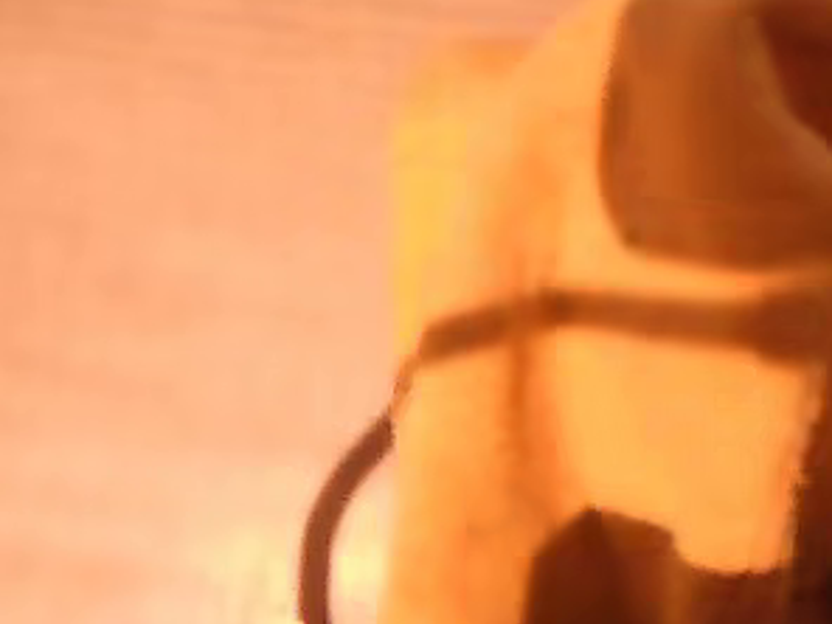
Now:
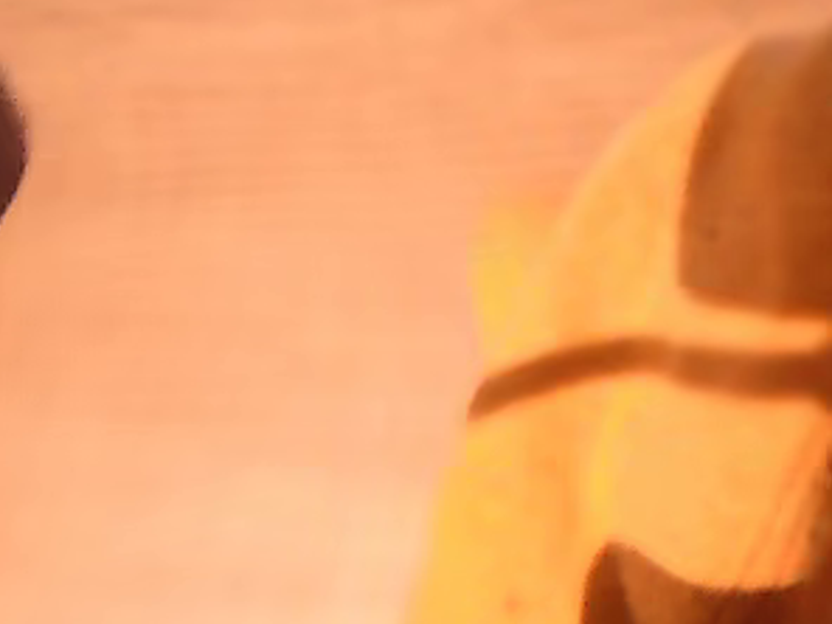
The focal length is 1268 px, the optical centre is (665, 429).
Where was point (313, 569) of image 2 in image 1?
[124, 549]
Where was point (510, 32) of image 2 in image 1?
out of view
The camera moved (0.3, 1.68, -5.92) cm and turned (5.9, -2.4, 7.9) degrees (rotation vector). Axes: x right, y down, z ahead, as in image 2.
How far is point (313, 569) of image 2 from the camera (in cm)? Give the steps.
In image 1: (124, 549)
Lens distortion: small
With the camera's turn undone = (124, 549) rotated by (-5.9, 2.4, -7.9) degrees = (207, 749)
Shift in y = 749 - 569 = 180 px
Pixels from centre = 749 - 429 = 320 px
Depth = (focal length · move down - pixels from centre · move ahead) / shift = (1268 · 1.68 - 320 · (-5.92)) / 180 = (2130.24 - (-1894.4)) / 180 = 4024.64 / 180 = 22.4 cm
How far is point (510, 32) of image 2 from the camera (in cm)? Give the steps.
In image 1: out of view, so can't triangulate
Estimated depth ≈ 23.3 cm
